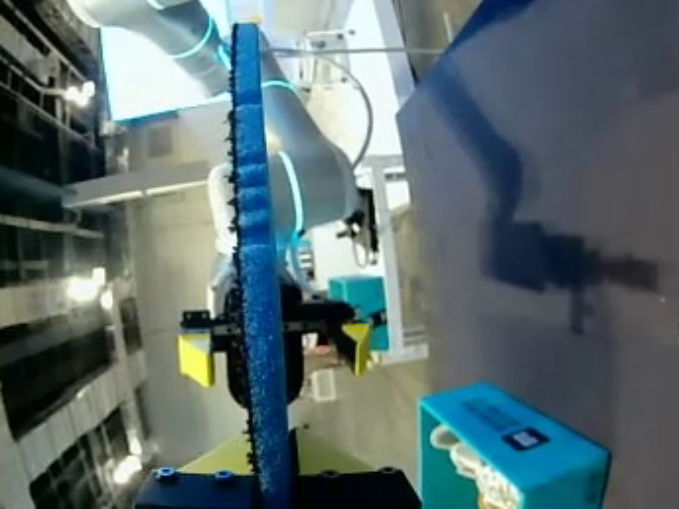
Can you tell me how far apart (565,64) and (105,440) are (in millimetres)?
8313

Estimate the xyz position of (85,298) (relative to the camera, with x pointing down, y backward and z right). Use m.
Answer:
(0.764, -6.330, -4.422)

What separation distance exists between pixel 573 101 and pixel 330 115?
4.399 metres

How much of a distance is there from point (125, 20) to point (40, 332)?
21.361ft

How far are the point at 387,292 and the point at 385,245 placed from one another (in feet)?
0.579

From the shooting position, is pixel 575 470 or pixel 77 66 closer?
pixel 575 470

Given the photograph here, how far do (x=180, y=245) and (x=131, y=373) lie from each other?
2.680 metres

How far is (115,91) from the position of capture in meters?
1.700

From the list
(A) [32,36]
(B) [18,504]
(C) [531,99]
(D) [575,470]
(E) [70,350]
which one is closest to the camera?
(D) [575,470]

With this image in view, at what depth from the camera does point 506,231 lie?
2.096 feet

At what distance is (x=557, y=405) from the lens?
518mm

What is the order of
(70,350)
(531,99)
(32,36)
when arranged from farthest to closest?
(70,350) > (32,36) > (531,99)

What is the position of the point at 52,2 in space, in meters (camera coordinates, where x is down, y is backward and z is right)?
(-4.246, -4.679, -4.460)

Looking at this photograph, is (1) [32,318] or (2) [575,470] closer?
(2) [575,470]

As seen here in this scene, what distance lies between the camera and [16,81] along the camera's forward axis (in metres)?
4.424

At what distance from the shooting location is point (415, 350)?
1.577 meters

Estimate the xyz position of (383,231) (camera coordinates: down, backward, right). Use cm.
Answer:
(-8.3, -152.8, 16.4)

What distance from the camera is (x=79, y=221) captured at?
6300mm

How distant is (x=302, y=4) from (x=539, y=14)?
3.361 m

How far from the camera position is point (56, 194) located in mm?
5589

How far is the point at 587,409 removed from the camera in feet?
1.479

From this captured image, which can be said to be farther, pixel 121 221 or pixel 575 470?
pixel 121 221

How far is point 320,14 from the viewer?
11.006 ft
